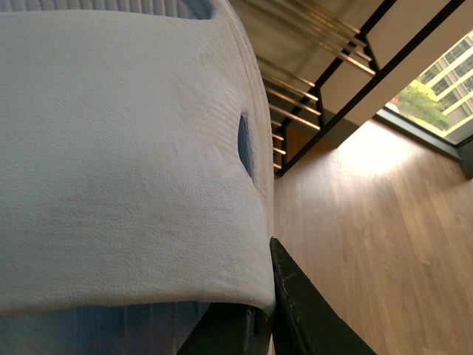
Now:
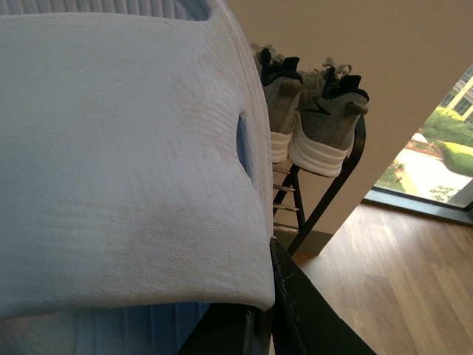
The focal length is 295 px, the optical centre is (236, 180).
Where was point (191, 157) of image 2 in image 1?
moved
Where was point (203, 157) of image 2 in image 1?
moved
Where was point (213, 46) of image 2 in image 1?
moved
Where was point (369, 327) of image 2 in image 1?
hidden
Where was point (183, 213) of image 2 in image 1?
moved
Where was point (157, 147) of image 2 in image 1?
moved
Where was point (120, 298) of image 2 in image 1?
on the gripper
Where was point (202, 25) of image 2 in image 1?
moved
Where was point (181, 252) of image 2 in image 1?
moved
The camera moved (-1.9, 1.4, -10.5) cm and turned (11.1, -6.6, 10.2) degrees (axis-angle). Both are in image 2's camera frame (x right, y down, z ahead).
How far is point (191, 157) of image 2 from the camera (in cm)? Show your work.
In image 1: it moved, so can't triangulate
Depth by eye ≈ 7.0 cm
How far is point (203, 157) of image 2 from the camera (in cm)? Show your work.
In image 1: it moved, so can't triangulate
Depth by eye ≈ 7.2 cm
